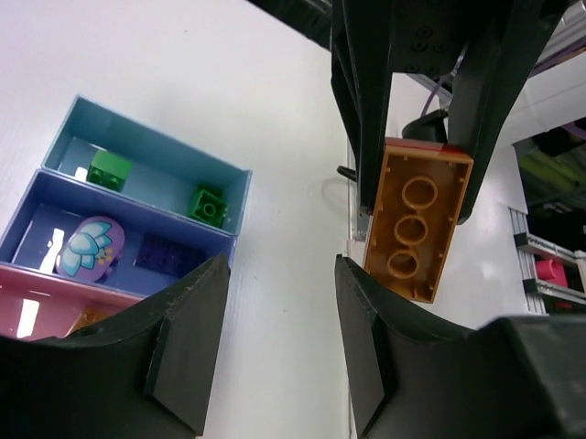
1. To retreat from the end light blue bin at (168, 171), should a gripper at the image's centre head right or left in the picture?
right
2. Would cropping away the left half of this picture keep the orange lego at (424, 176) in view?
yes
